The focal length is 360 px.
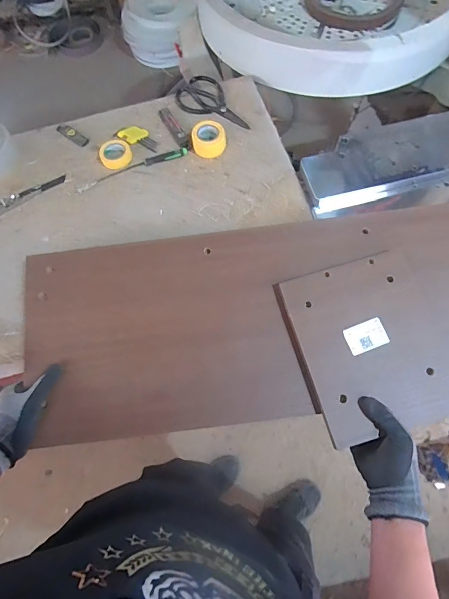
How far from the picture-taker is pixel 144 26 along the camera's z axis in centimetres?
200.4

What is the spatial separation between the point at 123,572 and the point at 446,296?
549 millimetres

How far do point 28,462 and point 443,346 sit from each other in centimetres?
143.1

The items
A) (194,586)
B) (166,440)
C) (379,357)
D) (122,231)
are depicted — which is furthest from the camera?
(166,440)

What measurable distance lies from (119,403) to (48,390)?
0.113 m

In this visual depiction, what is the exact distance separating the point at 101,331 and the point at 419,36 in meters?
0.828

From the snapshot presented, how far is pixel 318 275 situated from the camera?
0.567 metres

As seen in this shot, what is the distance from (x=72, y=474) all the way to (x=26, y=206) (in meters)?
1.116

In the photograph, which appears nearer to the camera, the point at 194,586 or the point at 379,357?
the point at 194,586

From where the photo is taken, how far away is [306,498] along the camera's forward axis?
1.315 meters

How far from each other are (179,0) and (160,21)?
14.7 cm

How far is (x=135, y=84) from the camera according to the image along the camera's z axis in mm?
2142

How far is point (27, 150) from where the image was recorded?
2.476 feet

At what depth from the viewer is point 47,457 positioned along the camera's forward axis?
1.391 meters

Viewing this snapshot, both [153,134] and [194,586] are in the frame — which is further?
[153,134]

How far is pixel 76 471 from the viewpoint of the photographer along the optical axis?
4.607 feet

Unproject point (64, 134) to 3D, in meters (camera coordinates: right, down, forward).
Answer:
(-0.345, -0.356, 0.777)

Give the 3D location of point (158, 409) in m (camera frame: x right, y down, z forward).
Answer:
(-0.100, 0.166, 0.543)

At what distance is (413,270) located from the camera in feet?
1.861

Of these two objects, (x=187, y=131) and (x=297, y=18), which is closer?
(x=187, y=131)

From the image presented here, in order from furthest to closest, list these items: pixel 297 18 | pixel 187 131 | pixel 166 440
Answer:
pixel 166 440 → pixel 297 18 → pixel 187 131

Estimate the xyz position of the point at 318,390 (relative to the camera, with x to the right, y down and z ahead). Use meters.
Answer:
(0.139, 0.134, 0.530)

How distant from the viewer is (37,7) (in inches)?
81.42
